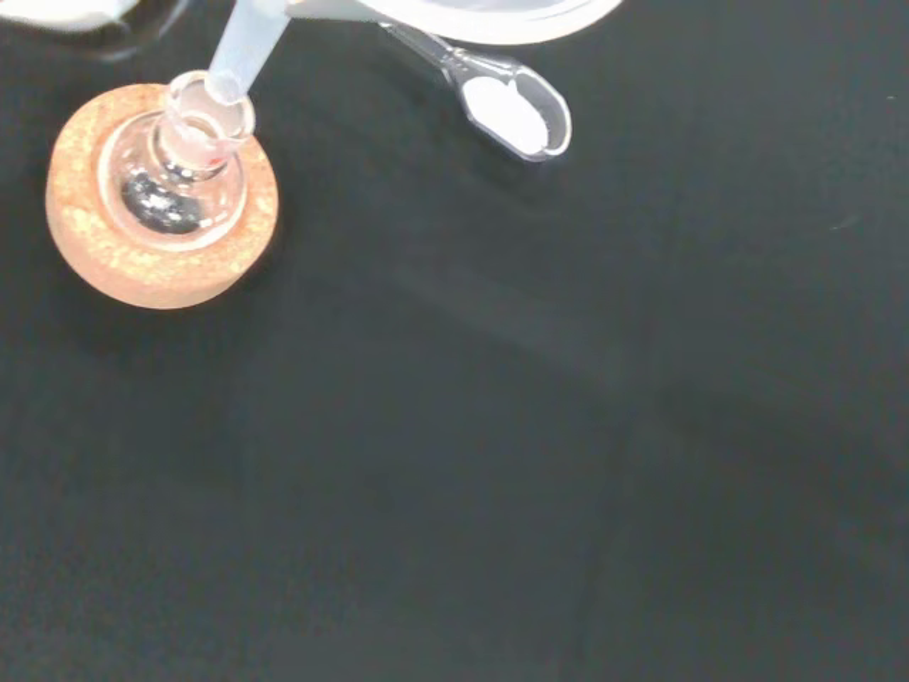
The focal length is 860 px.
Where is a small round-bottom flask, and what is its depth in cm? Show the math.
Location: (162, 191)
Opposite edges: (49, 221), (270, 170)
Size in the image = sqrt((270 - 49)^2 + (221 - 170)^2) = 227 px
Physical size: about 8.0 cm
Distance = focal length * physical size / size in the image = 860 * 8.0 / 227 = 30.3 cm
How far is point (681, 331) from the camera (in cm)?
46.1
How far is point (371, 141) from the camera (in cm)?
39.3
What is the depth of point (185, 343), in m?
0.34
